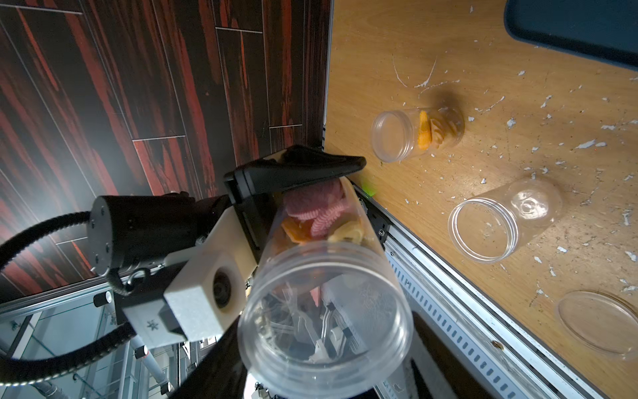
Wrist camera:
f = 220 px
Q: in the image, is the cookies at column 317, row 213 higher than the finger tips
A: Yes.
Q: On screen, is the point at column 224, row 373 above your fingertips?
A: No.
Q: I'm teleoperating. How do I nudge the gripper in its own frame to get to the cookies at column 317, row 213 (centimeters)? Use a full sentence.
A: Getting the fingertips onto the cookies at column 317, row 213 requires moving 0.5 centimeters to the left, 1.7 centimeters up and 5.9 centimeters forward.
